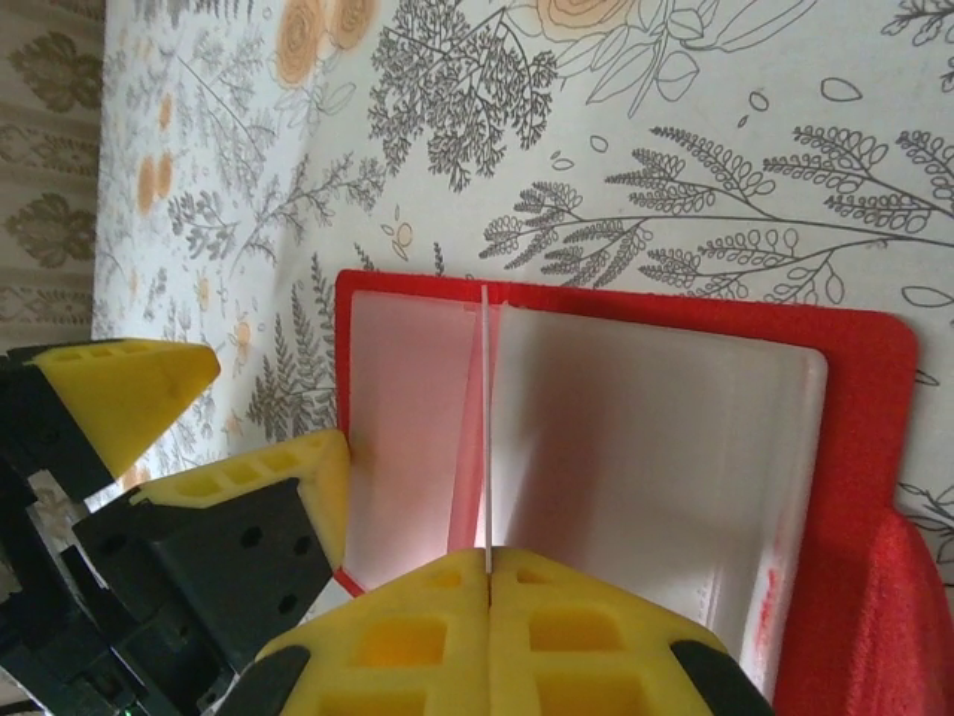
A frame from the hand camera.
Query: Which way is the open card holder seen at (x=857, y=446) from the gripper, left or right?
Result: Easy: right.
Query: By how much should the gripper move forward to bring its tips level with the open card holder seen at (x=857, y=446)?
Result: That'd be 0.3 in.
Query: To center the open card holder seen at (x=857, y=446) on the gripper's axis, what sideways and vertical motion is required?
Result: Move 2.3 in to the right and 0.8 in up.
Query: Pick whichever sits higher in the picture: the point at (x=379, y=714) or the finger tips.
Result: In the picture, the finger tips appear higher than the point at (x=379, y=714).
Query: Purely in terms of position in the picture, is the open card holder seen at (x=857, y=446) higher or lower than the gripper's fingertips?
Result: In the picture, the open card holder seen at (x=857, y=446) appears higher than the gripper's fingertips.
